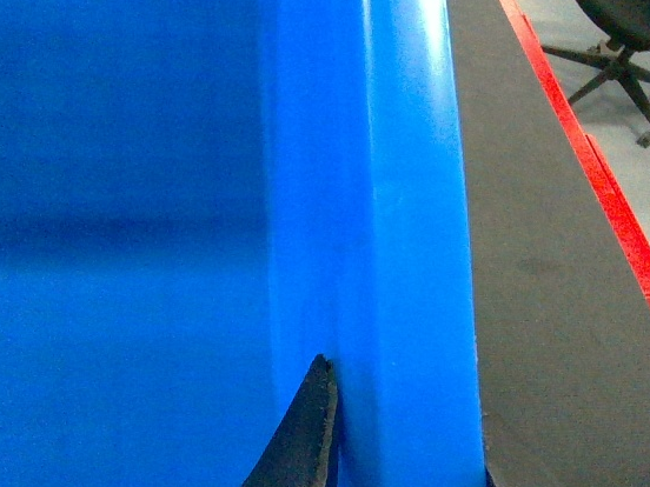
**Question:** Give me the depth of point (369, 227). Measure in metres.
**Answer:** roughly 0.070 m

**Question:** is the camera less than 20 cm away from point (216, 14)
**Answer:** no

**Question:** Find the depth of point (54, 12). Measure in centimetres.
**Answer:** roughly 24.3 cm

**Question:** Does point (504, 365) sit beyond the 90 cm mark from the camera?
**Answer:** no

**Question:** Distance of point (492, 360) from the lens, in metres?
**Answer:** roughly 0.351 m

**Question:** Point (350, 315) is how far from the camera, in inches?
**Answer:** roughly 3.2 in

